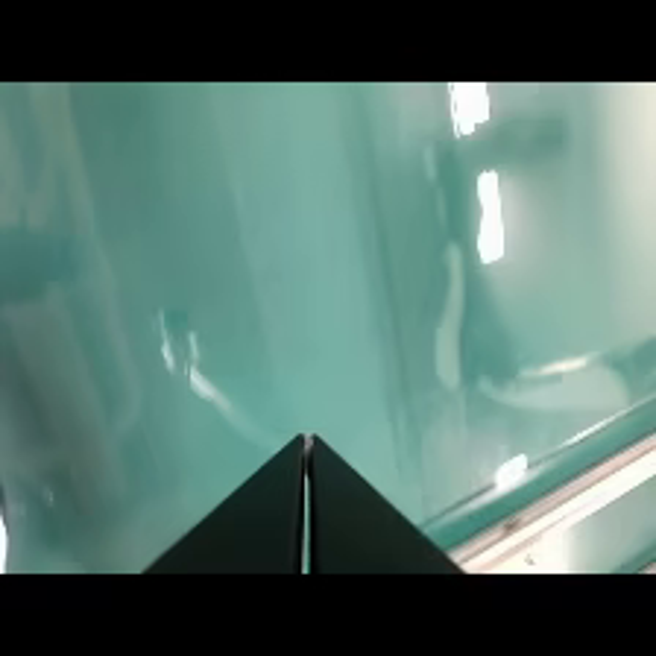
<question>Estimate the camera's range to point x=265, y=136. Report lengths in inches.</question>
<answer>13.4in</answer>
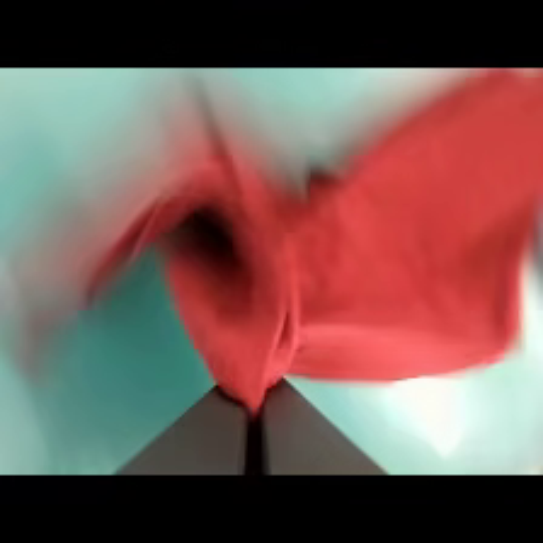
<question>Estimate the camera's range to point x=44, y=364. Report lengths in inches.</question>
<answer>21.3in</answer>
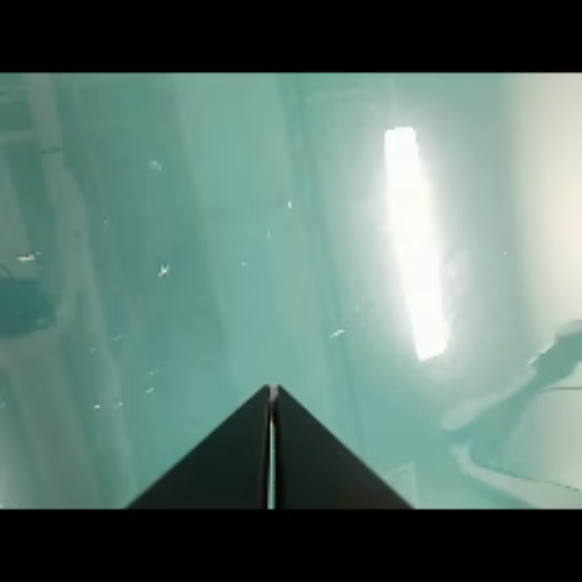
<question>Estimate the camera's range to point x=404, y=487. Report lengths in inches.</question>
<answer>18.9in</answer>
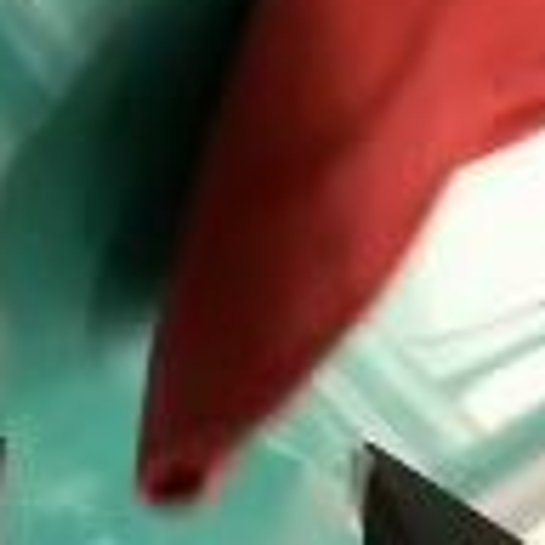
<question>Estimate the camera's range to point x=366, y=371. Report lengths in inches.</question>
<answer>10.2in</answer>
